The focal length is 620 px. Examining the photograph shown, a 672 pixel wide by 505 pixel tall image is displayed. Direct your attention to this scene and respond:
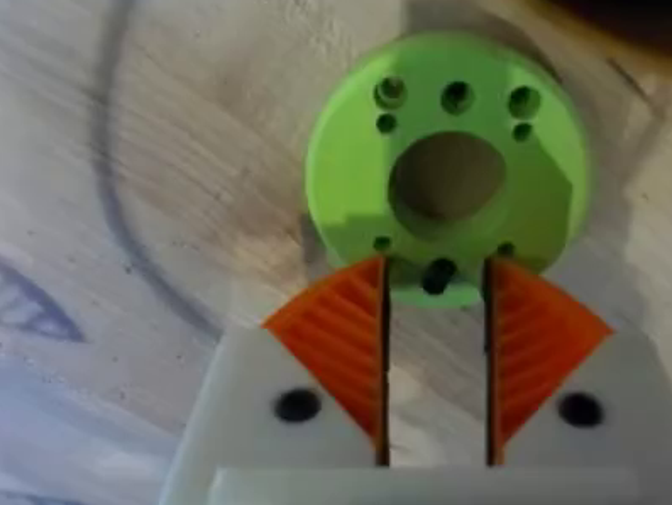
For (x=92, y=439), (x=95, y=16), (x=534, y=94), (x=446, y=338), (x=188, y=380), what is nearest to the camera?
(x=534, y=94)

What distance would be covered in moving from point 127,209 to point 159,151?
2.6cm

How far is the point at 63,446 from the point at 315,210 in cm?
17.4

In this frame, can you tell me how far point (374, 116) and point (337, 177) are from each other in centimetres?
2.2

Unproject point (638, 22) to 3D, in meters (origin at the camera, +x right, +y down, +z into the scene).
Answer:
(0.056, -0.043, 0.108)

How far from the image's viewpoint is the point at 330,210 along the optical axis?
7.65 inches

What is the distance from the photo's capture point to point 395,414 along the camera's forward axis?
10.24 inches

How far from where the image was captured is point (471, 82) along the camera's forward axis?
17.0 cm

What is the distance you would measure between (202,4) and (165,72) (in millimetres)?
25

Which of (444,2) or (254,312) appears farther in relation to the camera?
(254,312)

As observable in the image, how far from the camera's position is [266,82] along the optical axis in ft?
0.648

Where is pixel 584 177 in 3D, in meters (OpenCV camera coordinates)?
(0.075, -0.023, 0.179)

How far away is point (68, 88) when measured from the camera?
207 mm

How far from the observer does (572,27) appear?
8.7 cm

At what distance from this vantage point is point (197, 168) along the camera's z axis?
0.705ft

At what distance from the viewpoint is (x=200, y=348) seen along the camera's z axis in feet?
0.830

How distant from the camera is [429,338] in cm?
23.9

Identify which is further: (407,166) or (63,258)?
(63,258)

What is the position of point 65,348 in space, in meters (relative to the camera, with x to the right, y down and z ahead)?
(-0.104, 0.037, 0.260)

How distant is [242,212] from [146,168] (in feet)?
0.112

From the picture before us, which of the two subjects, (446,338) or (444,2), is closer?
(444,2)

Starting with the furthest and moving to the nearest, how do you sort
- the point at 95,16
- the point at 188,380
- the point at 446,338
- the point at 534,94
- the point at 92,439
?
the point at 92,439 > the point at 188,380 > the point at 446,338 > the point at 95,16 > the point at 534,94

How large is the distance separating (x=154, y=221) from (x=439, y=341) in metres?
0.113
